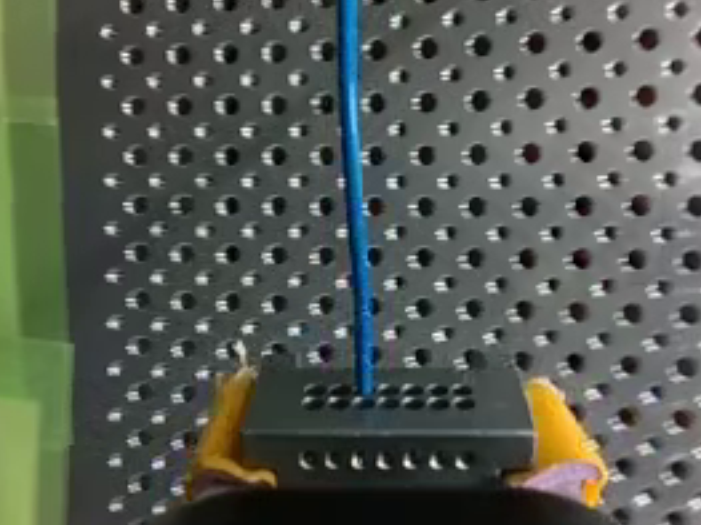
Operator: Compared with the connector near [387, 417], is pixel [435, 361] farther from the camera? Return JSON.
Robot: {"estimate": true}
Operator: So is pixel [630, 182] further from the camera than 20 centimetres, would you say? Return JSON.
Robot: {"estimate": true}
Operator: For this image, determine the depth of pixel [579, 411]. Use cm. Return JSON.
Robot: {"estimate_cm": 31.2}
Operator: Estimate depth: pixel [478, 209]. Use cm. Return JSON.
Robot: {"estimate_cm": 32.1}
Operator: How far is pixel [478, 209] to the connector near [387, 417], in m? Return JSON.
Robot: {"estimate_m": 0.225}
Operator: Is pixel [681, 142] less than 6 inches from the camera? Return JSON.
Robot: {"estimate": false}
